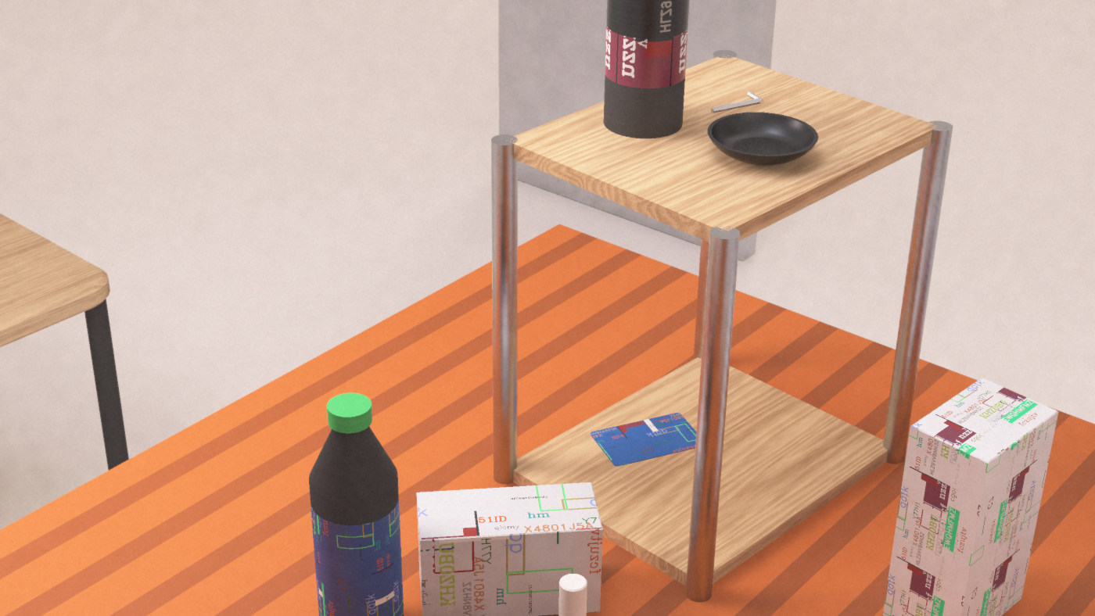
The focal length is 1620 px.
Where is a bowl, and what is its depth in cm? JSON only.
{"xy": [762, 137], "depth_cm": 119.9}
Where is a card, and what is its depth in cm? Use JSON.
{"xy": [646, 438], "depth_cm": 138.1}
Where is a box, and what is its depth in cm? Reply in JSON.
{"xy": [969, 504], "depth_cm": 110.8}
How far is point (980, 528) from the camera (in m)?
1.115
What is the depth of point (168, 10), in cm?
422.3
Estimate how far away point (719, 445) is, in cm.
114.9
